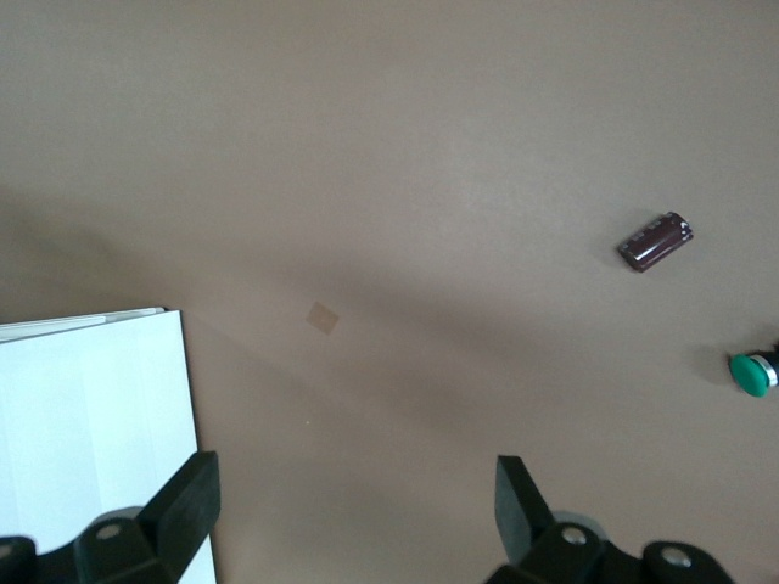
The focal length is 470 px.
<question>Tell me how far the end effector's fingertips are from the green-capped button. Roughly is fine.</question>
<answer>approximately 397 millimeters</answer>
